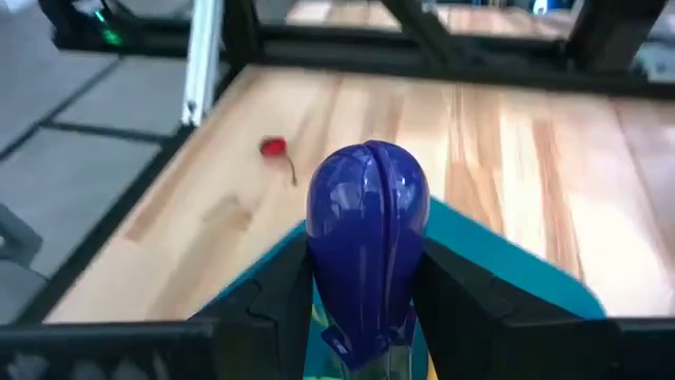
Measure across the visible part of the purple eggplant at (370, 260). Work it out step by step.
True size ≈ 2.7 cm
Edge pixels: (312, 260), (419, 260)
Size in the image = 419 - 312 = 107 px
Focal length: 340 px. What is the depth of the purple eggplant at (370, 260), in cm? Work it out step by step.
Distance = focal length · true size / size in the image = 340 · 2.7 / 107 = 8.6 cm
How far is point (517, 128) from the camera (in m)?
0.298
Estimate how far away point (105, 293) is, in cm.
22.0
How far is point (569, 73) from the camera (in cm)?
31.3
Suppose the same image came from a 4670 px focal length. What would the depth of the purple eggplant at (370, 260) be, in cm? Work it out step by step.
Distance = focal length · true size / size in the image = 4670 · 2.7 / 107 = 117.8 cm
